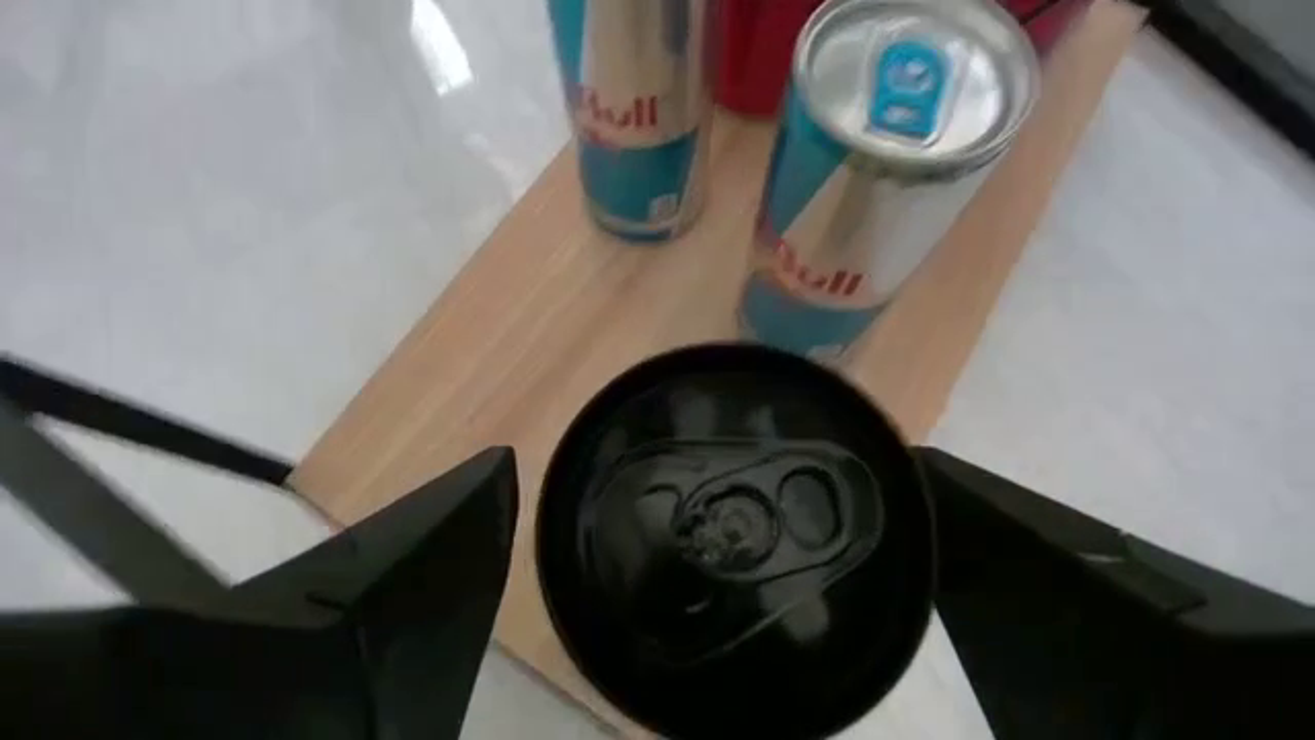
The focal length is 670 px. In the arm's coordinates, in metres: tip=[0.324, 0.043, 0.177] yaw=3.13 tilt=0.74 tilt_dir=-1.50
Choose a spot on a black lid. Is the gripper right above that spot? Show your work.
Black lid: pixel (724, 512)
Spot straight below the gripper: (718, 483)
Error right in the picture: about 0.001 m
Error up in the picture: about -0.006 m
Picture right, in the arm's axes = (cos(yaw), sin(yaw)) = (cos(3.13), sin(3.13)) = (-1.000, 0.012)
Picture up, in the arm's axes = (-sin(yaw), cos(yaw)) = (-0.012, -1.000)
Move = error right * picture right + error up * picture up = 0.001 * (-1.000, 0.012) + (-0.006) * (-0.012, -1.000) = (-0.001, 0.006) m
Goal = tip + move = (0.324, 0.043) + (-0.001, 0.006) = (0.323, 0.049) m
Distance to move = sqrt((-0.001)^2 + 0.006^2) = 0.006 m
Lined up (within 0.02 m)? 0.006 < 0.02, so yes
